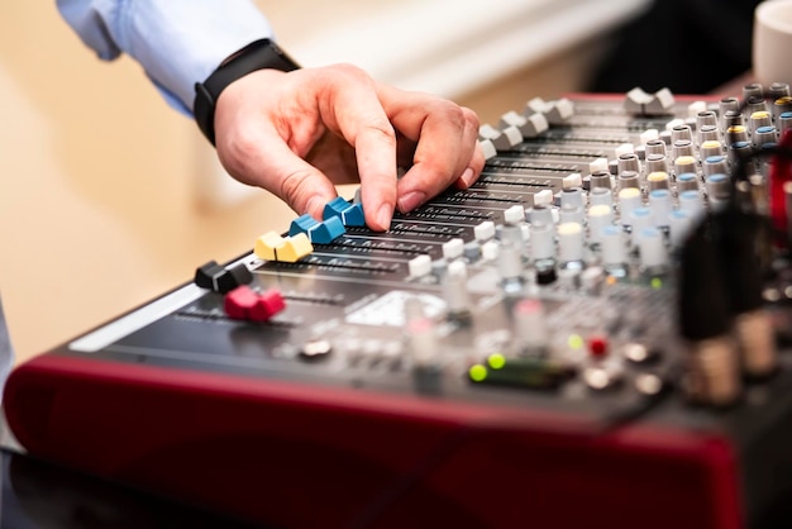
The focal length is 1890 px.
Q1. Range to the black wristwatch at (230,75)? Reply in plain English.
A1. The black wristwatch at (230,75) appears at a camera distance of 0.909 m.

